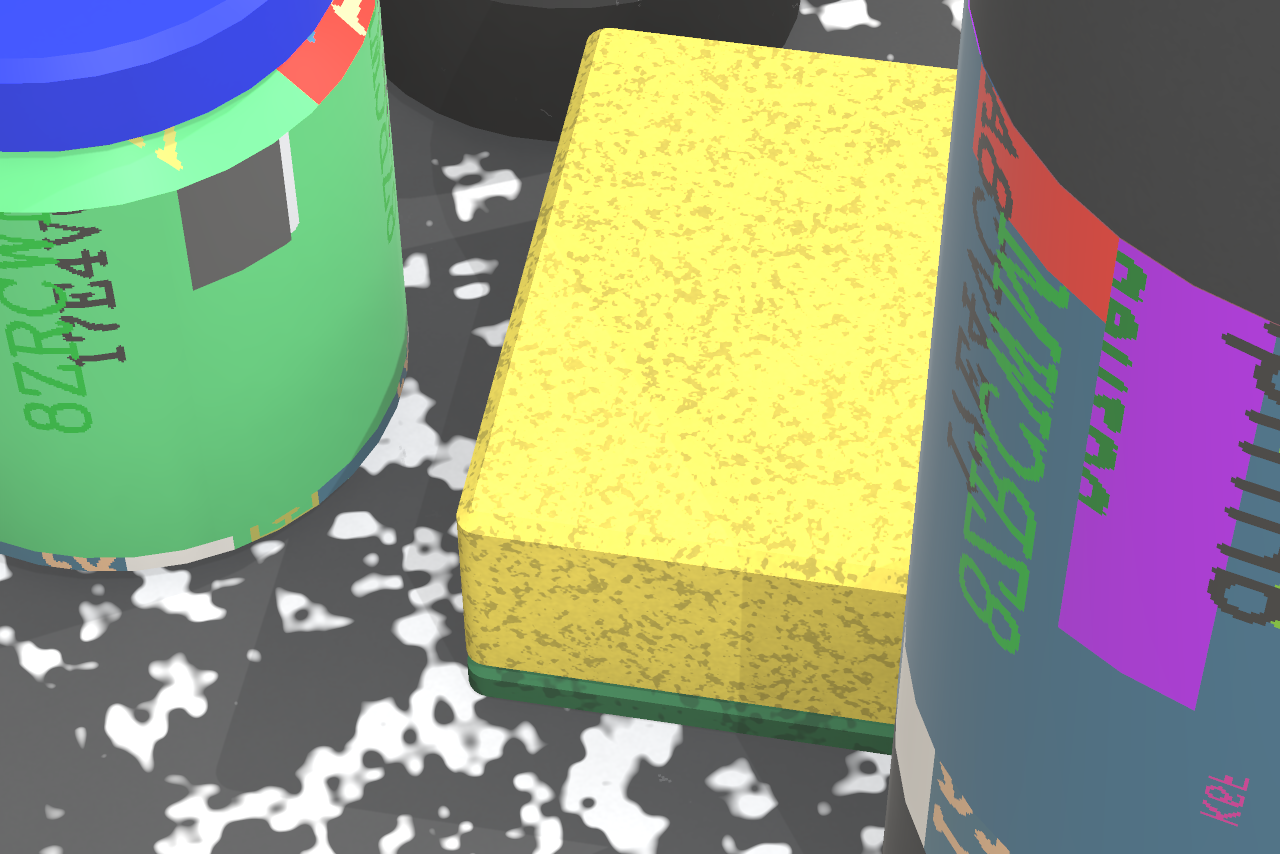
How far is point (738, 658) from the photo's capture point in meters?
0.412

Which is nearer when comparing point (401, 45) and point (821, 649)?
point (821, 649)

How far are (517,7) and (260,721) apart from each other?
113 mm

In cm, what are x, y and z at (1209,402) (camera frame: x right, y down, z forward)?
(4.8, -0.2, 27.4)

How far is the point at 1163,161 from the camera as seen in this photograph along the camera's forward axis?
260mm

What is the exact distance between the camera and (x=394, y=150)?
495mm

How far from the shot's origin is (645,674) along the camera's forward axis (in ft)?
1.371

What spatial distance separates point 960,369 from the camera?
0.310 m

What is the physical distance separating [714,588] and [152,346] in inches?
2.98

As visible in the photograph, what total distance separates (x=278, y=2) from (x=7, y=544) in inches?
3.72

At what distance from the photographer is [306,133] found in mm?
394

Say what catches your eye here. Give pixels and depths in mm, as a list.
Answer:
- sponge (714, 395): 414 mm

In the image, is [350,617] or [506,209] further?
[506,209]

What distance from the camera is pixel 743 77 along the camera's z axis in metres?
0.451

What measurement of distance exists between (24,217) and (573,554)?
0.078m

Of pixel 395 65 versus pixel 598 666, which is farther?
pixel 395 65

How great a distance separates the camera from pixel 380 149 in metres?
0.420

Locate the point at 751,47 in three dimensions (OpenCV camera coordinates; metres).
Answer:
(0.016, -0.053, 0.455)
